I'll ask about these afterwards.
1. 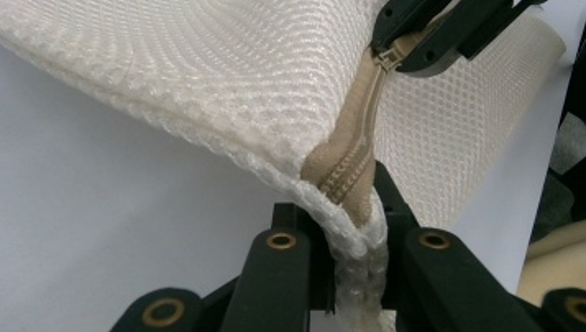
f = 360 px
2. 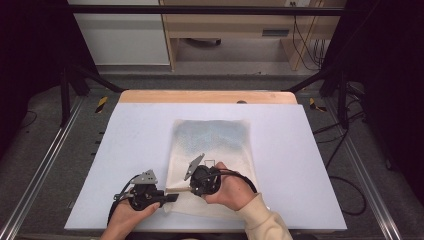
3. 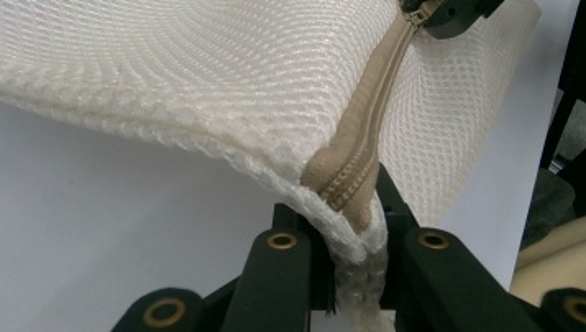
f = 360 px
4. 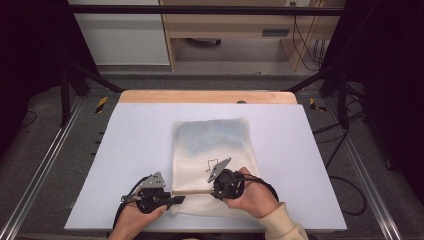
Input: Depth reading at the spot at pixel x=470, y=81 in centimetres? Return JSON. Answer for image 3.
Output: {"estimate_cm": 16.5}
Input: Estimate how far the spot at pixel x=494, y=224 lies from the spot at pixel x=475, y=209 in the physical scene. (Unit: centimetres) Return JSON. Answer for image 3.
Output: {"estimate_cm": 1.1}
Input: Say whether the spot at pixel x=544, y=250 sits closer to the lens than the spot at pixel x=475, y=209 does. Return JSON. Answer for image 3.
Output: {"estimate": false}
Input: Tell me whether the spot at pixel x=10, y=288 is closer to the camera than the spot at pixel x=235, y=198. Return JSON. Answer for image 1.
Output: {"estimate": true}
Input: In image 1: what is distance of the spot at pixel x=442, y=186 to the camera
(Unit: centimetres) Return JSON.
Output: {"estimate_cm": 14.5}
